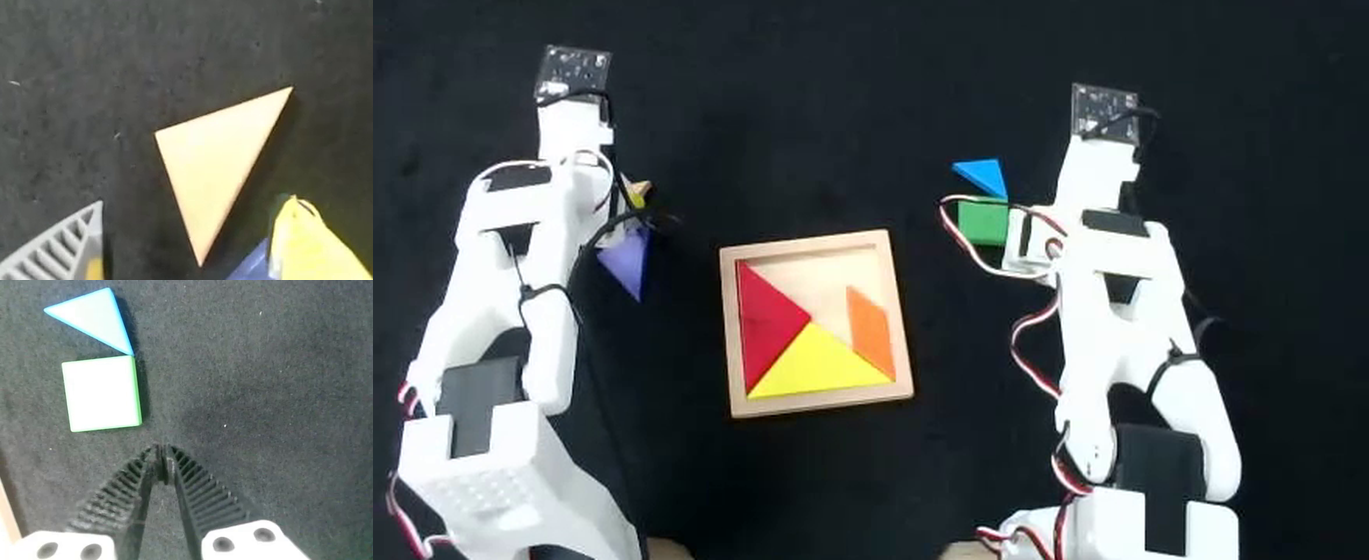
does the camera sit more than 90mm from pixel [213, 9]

yes

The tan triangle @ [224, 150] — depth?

127mm

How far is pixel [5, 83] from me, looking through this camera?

133mm

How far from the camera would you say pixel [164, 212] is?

132mm

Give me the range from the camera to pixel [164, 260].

133mm

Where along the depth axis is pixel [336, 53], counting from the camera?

130mm

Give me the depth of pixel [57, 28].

132mm

